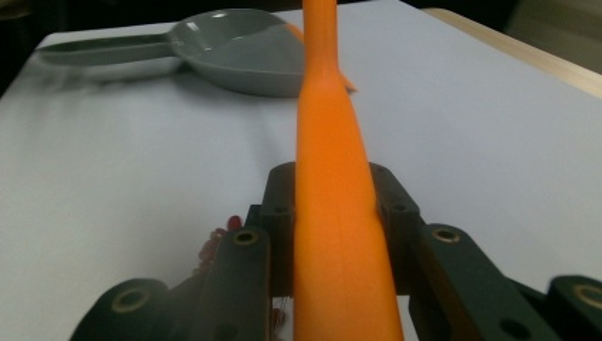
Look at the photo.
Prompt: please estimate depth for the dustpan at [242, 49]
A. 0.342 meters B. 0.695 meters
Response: A. 0.342 meters

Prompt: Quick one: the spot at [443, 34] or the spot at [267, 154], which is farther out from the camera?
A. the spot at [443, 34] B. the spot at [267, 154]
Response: A. the spot at [443, 34]

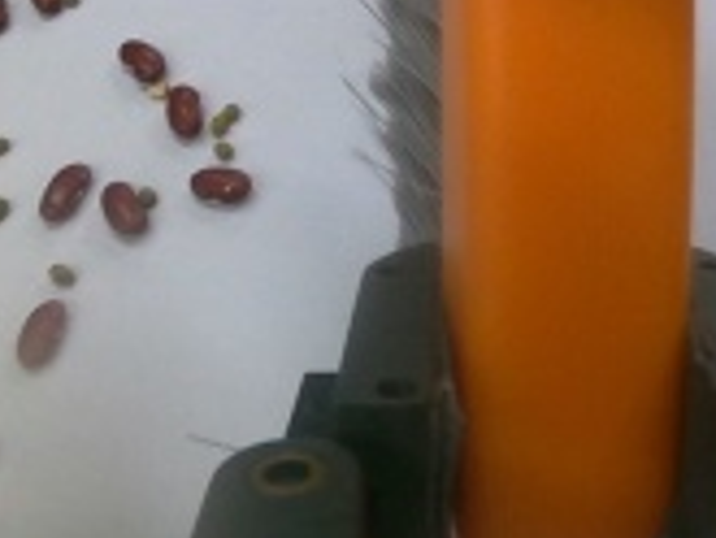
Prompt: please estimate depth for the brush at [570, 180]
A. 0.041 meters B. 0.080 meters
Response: B. 0.080 meters

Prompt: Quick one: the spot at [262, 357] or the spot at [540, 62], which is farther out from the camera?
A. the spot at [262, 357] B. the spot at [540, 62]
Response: A. the spot at [262, 357]

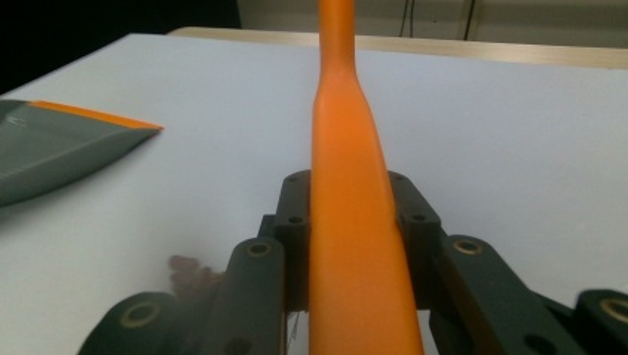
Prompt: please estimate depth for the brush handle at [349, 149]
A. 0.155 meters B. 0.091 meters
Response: B. 0.091 meters

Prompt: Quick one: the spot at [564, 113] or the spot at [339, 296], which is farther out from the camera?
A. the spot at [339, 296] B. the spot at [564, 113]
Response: B. the spot at [564, 113]

